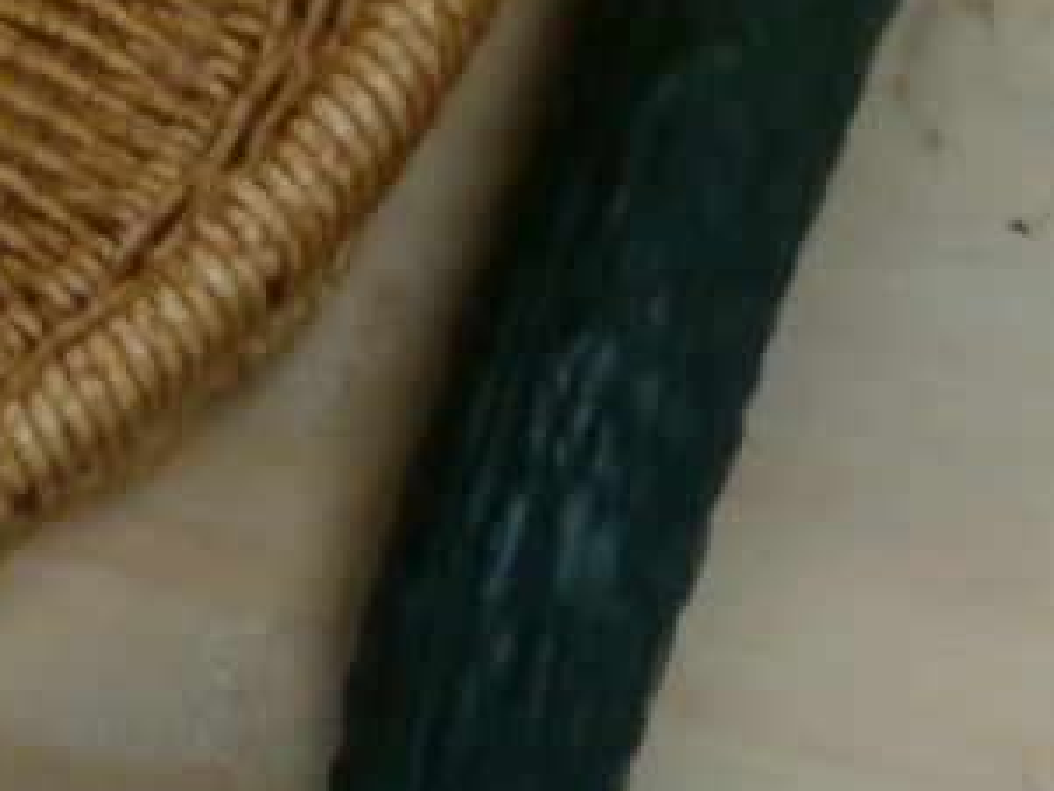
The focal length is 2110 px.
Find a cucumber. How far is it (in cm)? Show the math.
Location: (548, 533)
Edge pixels: (426, 431), (704, 528)
Size in pixels = √((704 - 426)² + (528 - 431)²) = 294 px
Actual size ≈ 3.3 cm
Distance = focal length × actual size / size in pixels = 2110 × 3.3 / 294 = 23.7 cm
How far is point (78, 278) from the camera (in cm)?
28.0
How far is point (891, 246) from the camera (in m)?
0.271
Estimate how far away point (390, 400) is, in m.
0.277
